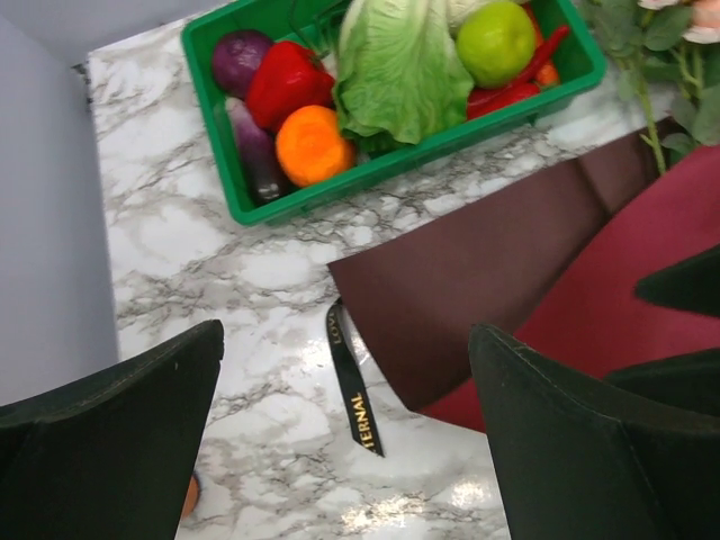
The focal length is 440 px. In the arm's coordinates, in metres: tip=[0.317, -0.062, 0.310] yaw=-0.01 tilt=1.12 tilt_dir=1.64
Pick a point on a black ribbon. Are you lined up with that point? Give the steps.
Black ribbon: at (361, 416)
Where the gripper would land if lowered vertically: (406, 363)
Error right in the picture: about -0.045 m
Error up in the picture: about -0.050 m
Picture right, in the arm's axes = (cos(yaw), sin(yaw)) = (cos(-0.01), sin(-0.01)) = (1.000, -0.010)
Picture up, in the arm's axes = (-sin(yaw), cos(yaw)) = (0.010, 1.000)
Move = error right * picture right + error up * picture up = -0.045 * (1.000, -0.010) + (-0.050) * (0.010, 1.000) = (-0.045, -0.050) m
Target = tip + move = (0.317, -0.062) + (-0.045, -0.050) = (0.272, -0.112) m
Distance to move = sqrt((-0.045)^2 + (-0.050)^2) = 0.067 m
Lined up (within 0.02 m)? 0.067 >= 0.02, so no
